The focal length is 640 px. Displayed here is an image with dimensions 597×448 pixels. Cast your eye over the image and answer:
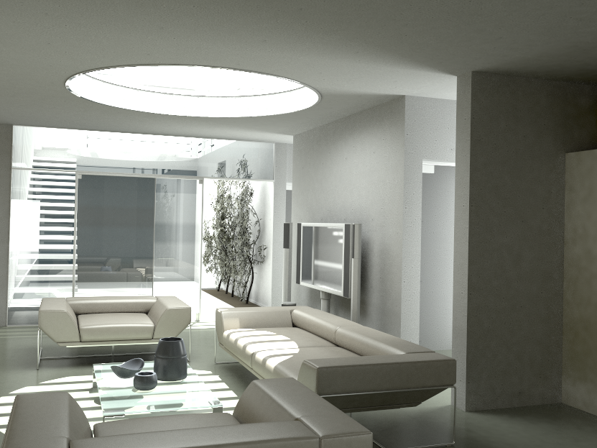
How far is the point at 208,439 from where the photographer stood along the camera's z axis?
2.56 m

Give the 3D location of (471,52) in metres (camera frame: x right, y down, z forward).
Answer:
(1.23, -1.22, 4.53)

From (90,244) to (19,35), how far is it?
485 centimetres

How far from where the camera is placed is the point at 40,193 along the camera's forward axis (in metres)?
8.63

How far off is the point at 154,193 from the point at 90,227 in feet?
3.30

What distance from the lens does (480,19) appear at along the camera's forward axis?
382 cm

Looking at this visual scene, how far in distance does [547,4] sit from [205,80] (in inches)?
160

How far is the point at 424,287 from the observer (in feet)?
20.8

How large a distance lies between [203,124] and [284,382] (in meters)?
5.20

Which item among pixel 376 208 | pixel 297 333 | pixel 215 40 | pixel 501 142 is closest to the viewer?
pixel 215 40

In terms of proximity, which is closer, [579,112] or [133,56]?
[133,56]

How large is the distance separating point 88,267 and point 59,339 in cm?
279

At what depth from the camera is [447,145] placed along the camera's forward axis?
6.22 meters

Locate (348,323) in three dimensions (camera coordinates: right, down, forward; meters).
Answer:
(0.44, 0.88, 5.66)

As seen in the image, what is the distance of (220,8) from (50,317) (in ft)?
12.3

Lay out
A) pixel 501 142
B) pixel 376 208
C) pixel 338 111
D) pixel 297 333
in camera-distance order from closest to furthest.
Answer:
pixel 501 142 < pixel 297 333 < pixel 376 208 < pixel 338 111

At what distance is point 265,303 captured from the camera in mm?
10058

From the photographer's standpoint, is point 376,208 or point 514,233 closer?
point 514,233

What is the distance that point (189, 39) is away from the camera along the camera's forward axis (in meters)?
4.34

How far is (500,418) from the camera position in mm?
4906

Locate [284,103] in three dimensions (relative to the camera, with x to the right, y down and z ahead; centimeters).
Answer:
(-16, -135, 714)

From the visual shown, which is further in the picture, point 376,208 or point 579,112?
point 376,208

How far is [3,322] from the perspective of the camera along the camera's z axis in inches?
334
